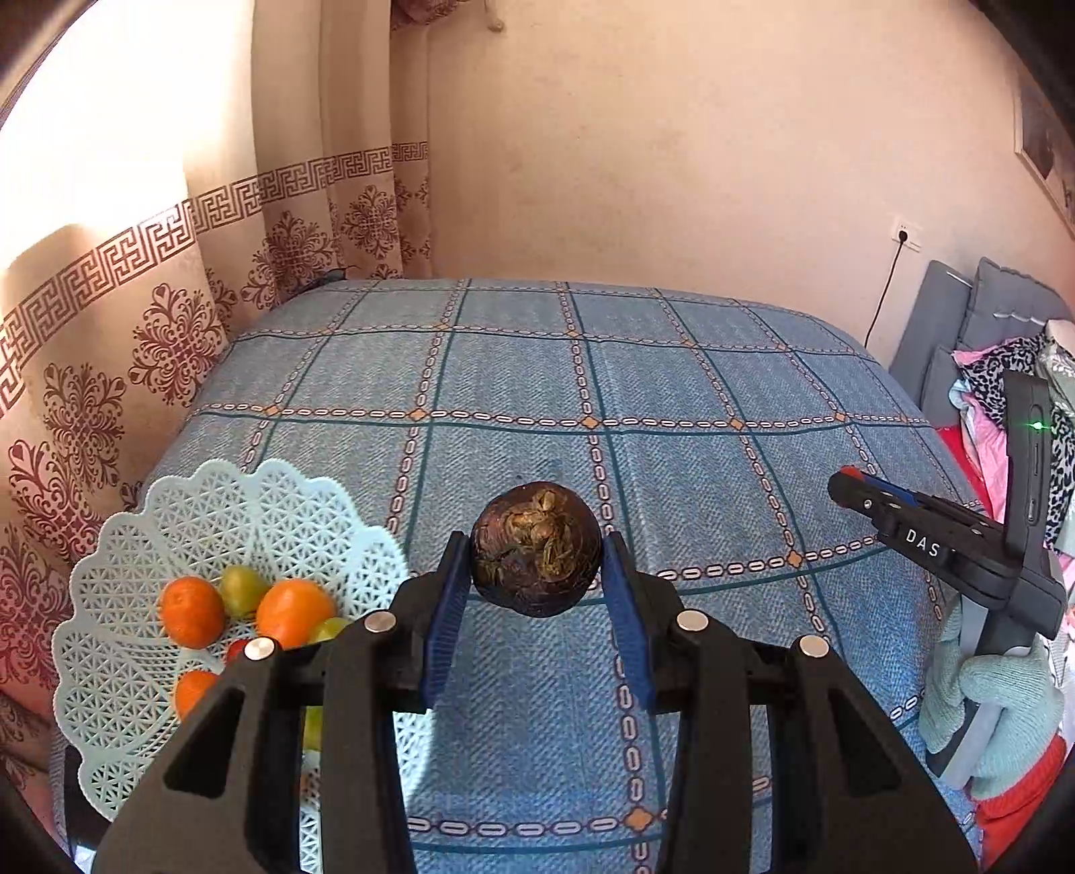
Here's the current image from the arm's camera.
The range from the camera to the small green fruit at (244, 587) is 16.2 centimetres.
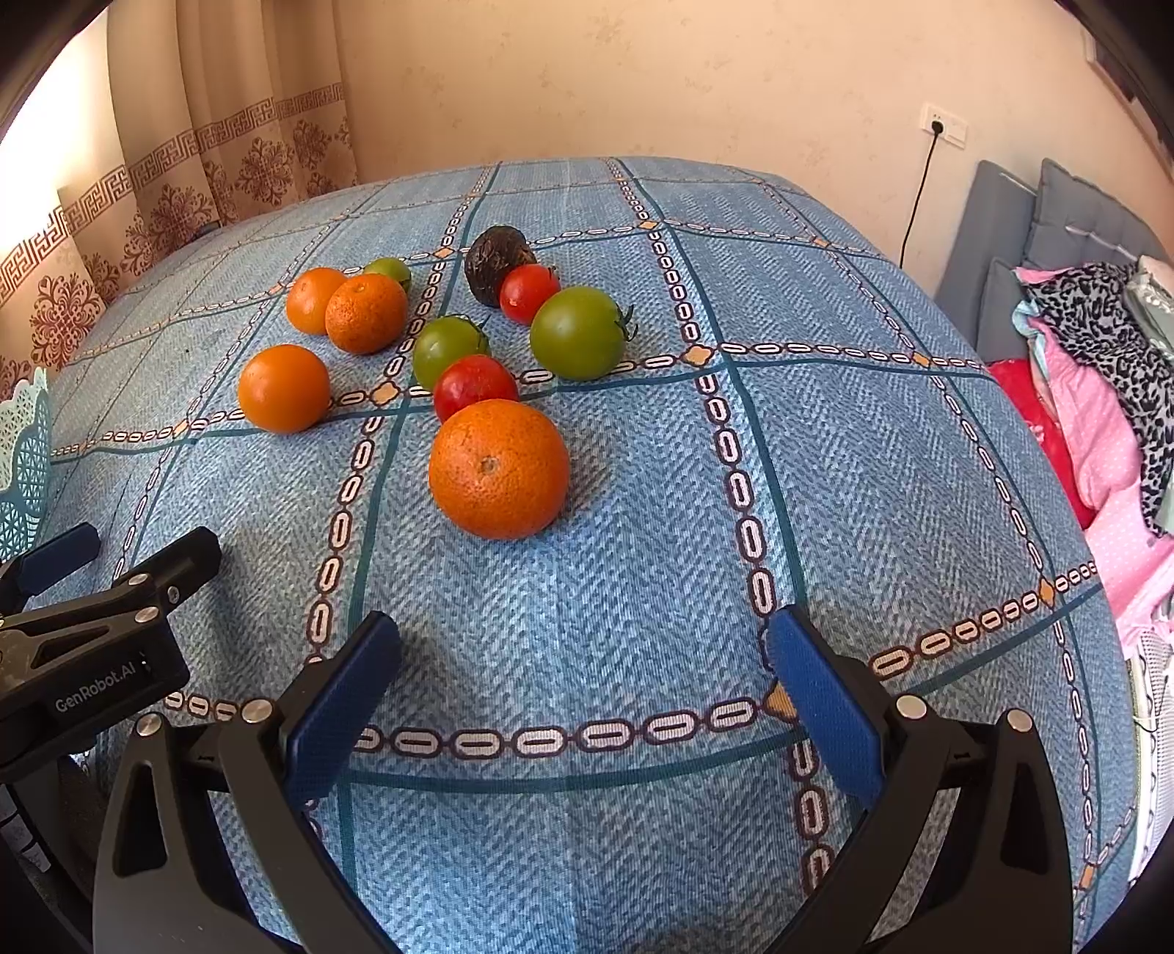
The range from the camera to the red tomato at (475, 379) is 13.8 centimetres.
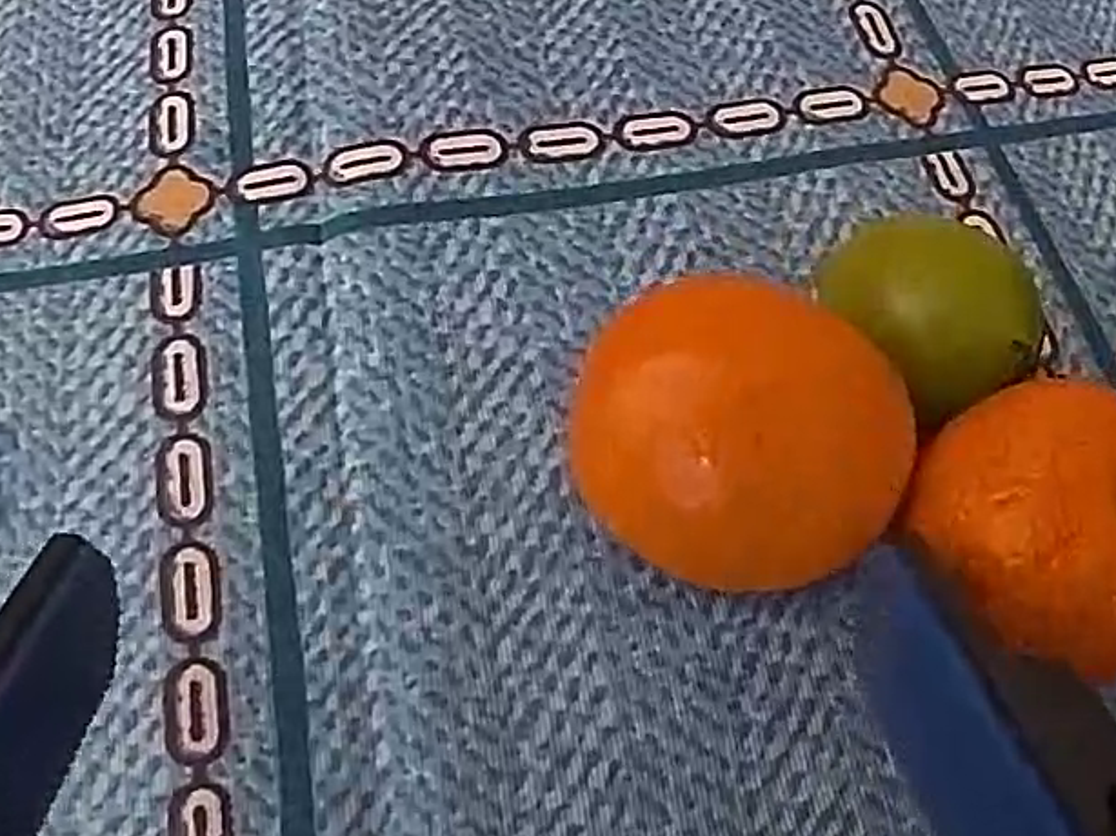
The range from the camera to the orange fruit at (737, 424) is 12.1 centimetres.
